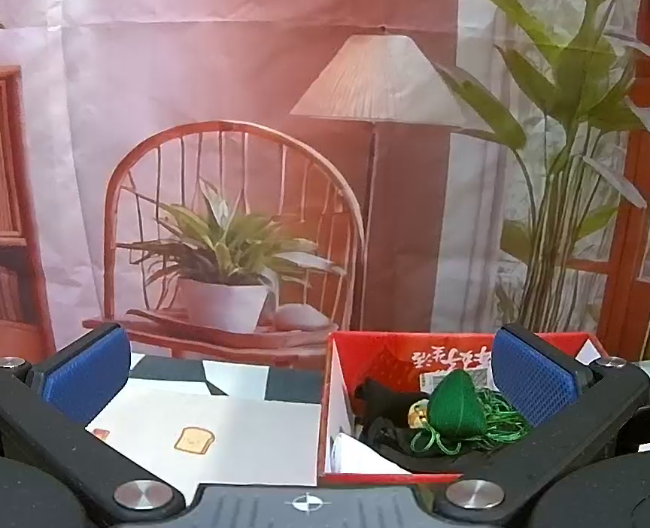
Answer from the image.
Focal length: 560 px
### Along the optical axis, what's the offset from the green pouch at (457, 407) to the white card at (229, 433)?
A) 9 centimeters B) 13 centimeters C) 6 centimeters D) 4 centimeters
B

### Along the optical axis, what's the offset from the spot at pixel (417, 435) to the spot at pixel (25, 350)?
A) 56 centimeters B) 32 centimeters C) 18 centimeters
A

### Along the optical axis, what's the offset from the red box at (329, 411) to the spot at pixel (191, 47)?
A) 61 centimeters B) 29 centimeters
B

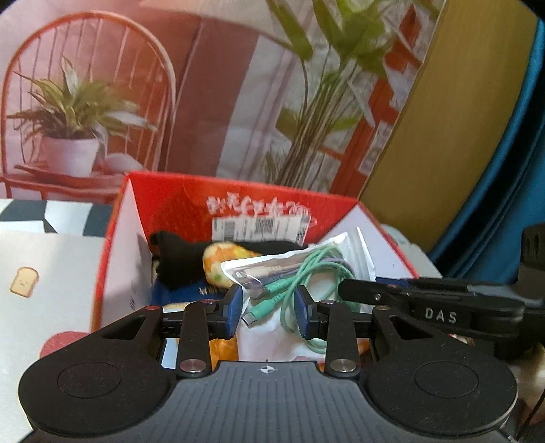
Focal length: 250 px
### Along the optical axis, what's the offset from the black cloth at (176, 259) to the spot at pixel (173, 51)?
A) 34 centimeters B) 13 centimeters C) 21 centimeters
B

